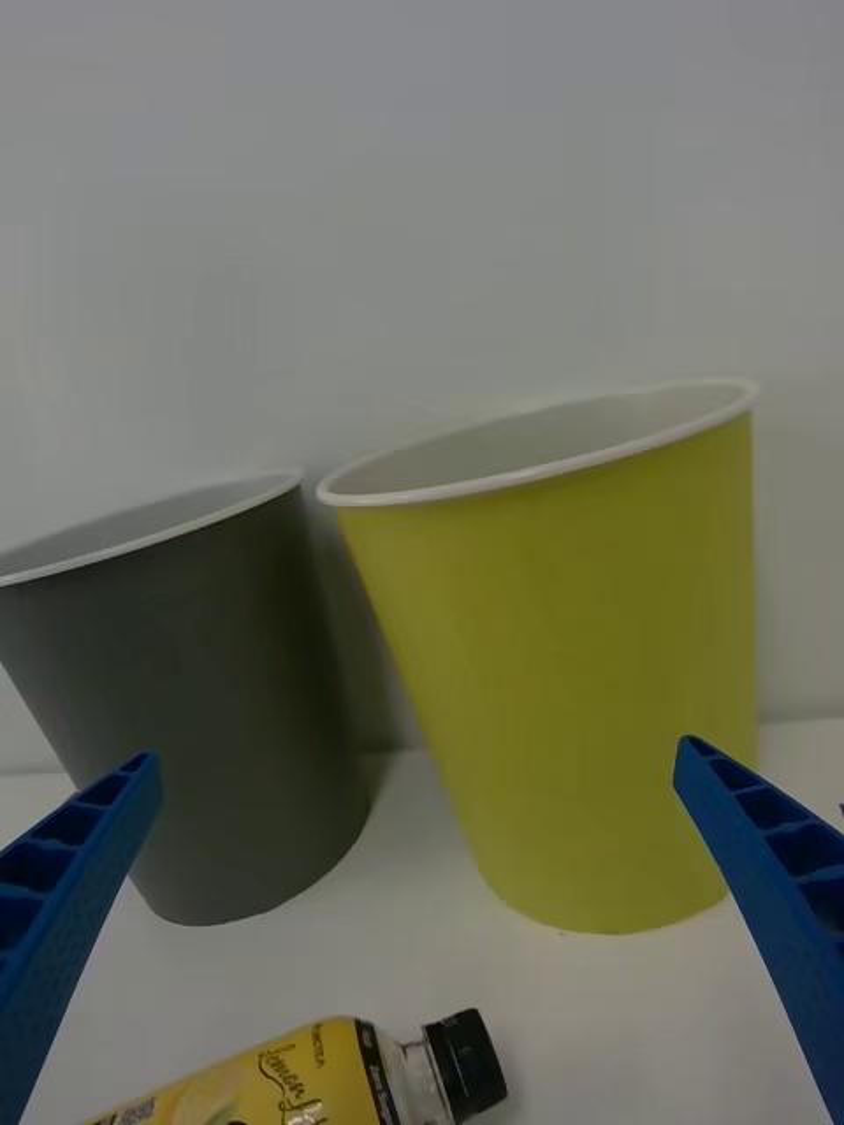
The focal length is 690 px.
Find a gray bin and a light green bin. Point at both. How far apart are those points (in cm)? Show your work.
Gray bin: at (176, 704), depth ≈ 35.7 cm
Light green bin: at (581, 686), depth ≈ 28.3 cm
Difference across the image ≈ 19.4 cm
Depth difference = 35.7 − 28.3 = 7.4 cm
Distance = √(difference across the image² + depth difference²) = √(19.4² + 7.4²) = 20.8 cm
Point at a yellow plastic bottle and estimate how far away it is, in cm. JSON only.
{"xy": [306, 1076], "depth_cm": 23.1}
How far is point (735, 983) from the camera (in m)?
0.293
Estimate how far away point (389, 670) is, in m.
0.521
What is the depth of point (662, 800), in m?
0.303
